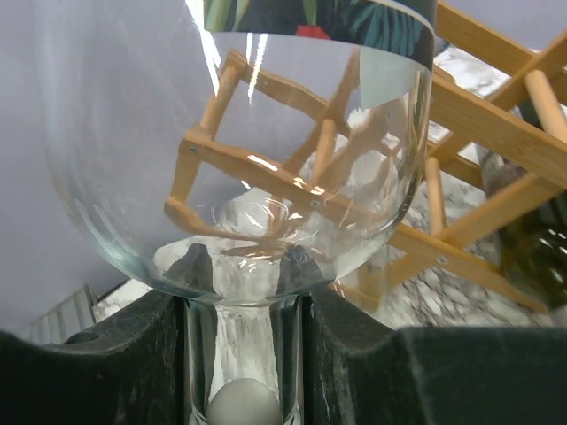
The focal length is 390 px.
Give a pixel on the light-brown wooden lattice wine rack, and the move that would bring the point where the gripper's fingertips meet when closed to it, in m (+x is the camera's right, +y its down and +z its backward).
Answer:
[523,139], offset (0.143, -0.060, -0.066)

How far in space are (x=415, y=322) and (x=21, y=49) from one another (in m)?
0.490

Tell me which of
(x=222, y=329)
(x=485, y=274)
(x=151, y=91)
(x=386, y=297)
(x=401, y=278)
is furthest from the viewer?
(x=386, y=297)

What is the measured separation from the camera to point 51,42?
84mm

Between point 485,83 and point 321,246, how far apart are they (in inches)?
23.04

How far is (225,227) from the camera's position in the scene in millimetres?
86

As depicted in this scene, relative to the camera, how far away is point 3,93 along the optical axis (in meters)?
0.402

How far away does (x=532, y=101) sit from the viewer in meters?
0.286

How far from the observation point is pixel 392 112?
92 mm

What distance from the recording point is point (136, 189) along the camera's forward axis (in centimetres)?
8.4

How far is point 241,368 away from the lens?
0.103 m

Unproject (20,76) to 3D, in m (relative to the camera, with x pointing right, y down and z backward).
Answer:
(-0.289, -0.150, -0.405)

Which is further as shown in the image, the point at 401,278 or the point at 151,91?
the point at 401,278

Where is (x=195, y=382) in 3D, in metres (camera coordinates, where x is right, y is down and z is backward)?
(-0.025, 0.048, -0.107)

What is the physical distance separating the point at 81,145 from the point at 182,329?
0.052m

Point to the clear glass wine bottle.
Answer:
(239, 177)

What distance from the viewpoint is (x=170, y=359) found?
8.8cm

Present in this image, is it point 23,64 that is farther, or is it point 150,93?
point 23,64

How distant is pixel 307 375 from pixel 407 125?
65 millimetres
